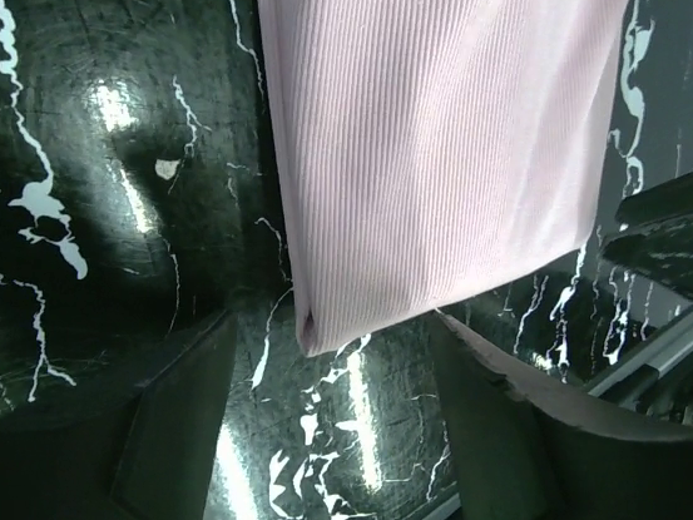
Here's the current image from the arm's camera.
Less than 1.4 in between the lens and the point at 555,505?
no
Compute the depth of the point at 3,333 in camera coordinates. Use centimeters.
About 11.8 cm from the camera.
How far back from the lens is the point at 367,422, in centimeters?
It's about 20.5 cm away.
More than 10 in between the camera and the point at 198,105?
no
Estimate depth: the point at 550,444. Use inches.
Somewhere near 2.6 in.
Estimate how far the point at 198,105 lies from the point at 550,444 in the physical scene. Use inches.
Close to 4.5 in.
